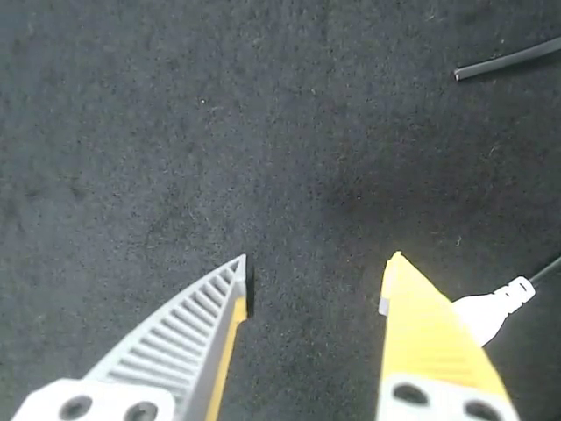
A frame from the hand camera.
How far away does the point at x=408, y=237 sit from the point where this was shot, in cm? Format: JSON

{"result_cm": 17.1}

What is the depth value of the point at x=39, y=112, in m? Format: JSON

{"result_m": 0.174}

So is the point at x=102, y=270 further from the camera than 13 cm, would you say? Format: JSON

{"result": true}

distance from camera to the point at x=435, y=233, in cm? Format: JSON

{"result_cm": 17.0}

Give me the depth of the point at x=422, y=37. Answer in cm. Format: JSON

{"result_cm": 15.6}

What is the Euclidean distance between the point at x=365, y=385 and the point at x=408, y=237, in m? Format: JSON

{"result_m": 0.072}

